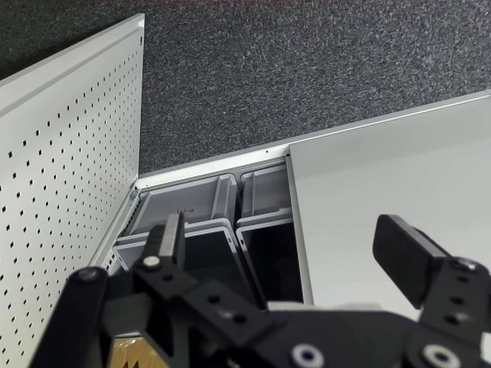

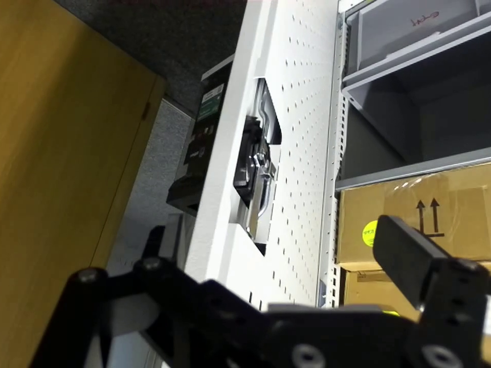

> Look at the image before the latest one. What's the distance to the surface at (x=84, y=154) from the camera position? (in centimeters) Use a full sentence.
From where the picture was taken, the surface at (x=84, y=154) is about 78.0 centimetres away.
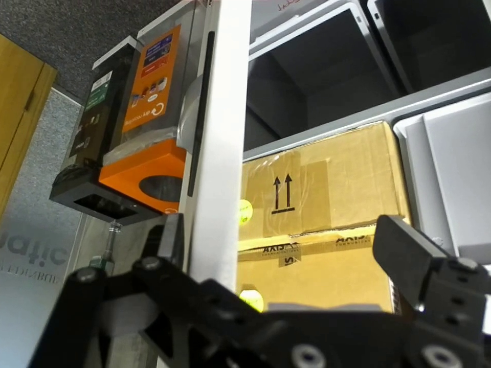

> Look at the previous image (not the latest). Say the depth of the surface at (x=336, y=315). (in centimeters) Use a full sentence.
The surface at (x=336, y=315) is at a depth of 9.2 centimetres.
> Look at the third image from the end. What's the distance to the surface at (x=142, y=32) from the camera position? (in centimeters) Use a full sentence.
As far as I can tell, the surface at (x=142, y=32) is 108.6 centimetres from the camera.
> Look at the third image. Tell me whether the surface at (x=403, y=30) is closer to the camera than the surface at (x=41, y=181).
Yep.
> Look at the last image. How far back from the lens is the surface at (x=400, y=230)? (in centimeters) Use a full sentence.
The camera sees the surface at (x=400, y=230) at a depth of 15.0 centimetres.
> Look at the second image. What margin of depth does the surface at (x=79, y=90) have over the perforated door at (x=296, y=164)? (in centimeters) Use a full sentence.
Compared with the perforated door at (x=296, y=164), the surface at (x=79, y=90) is farther from the lens by 90.5 centimetres.
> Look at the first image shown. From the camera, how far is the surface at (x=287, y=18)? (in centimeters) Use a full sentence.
The range from the camera to the surface at (x=287, y=18) is 109.0 centimetres.
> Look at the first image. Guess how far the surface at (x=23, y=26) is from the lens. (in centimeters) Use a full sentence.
Relative to the camera, the surface at (x=23, y=26) sits at a depth of 111.9 centimetres.
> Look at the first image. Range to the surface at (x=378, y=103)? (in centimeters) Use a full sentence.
The surface at (x=378, y=103) lies at roughly 122.3 centimetres from the camera.
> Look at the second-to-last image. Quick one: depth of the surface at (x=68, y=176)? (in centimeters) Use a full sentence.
Measured from the camera, the surface at (x=68, y=176) is 129.5 centimetres away.
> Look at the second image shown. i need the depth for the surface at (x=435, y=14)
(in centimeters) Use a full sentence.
From the lens, the surface at (x=435, y=14) is about 97.1 centimetres away.
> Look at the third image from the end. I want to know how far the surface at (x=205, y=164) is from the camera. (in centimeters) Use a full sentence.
The distance between the lens and the surface at (x=205, y=164) is 132.9 centimetres.
